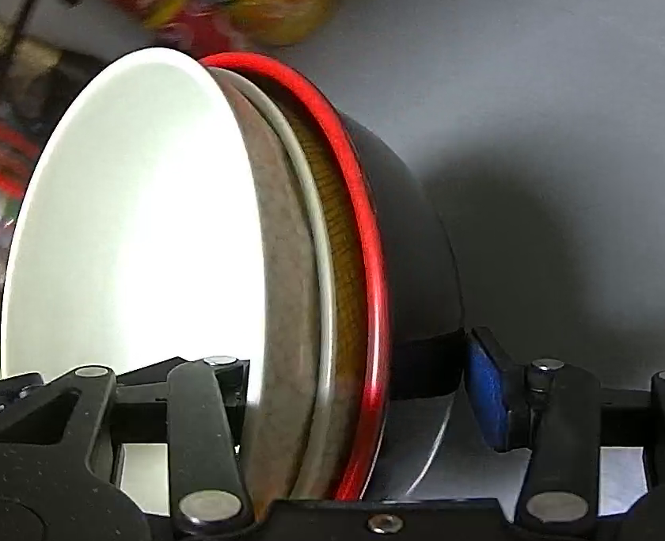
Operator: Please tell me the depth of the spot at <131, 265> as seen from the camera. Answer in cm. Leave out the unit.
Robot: 20.7
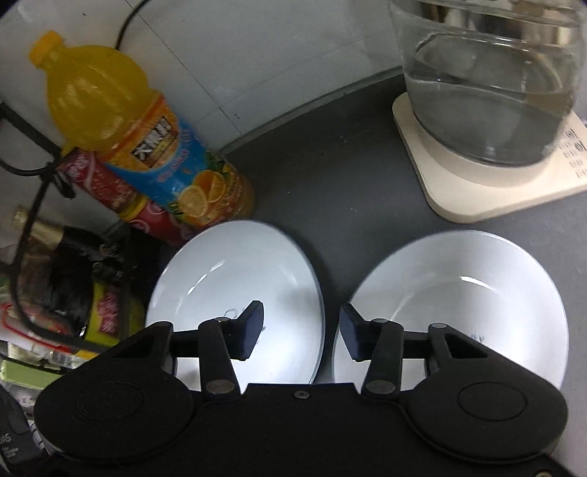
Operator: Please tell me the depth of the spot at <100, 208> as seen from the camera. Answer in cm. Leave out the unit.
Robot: 28.0
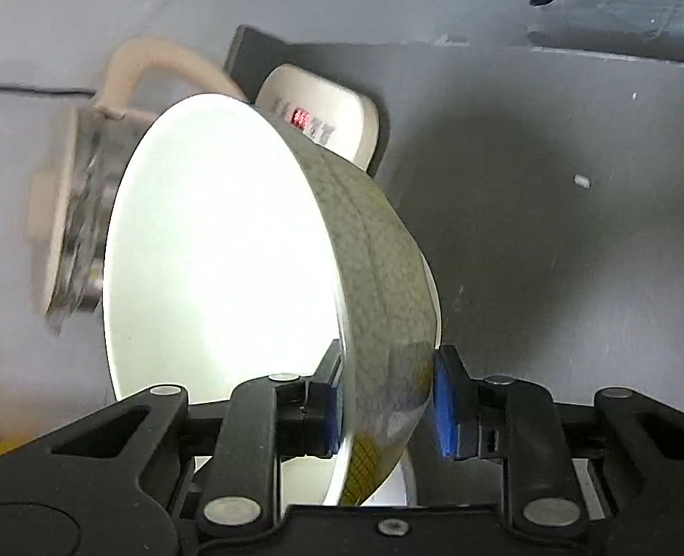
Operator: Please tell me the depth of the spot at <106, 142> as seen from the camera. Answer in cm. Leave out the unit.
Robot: 30.3
